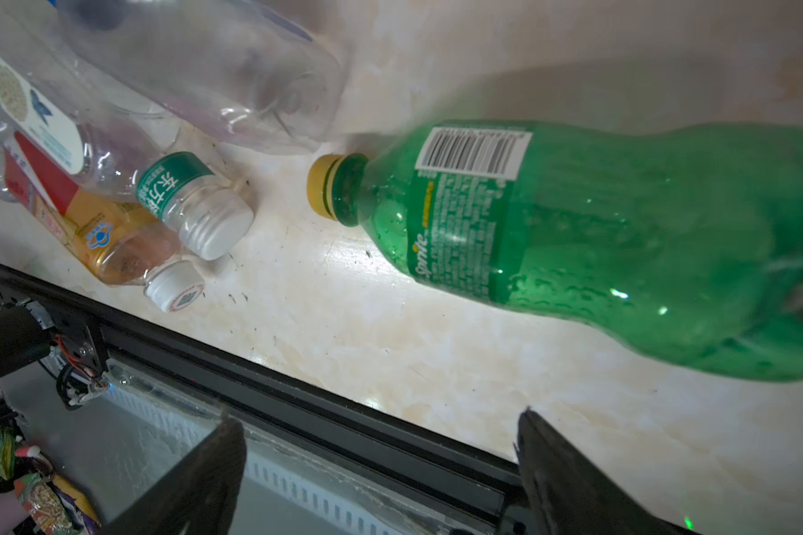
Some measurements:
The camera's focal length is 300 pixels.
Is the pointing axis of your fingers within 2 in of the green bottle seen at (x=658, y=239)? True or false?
False
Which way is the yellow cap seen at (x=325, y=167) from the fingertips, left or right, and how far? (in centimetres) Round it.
Left 2 cm
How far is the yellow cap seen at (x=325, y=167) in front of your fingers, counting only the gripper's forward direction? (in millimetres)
80 mm
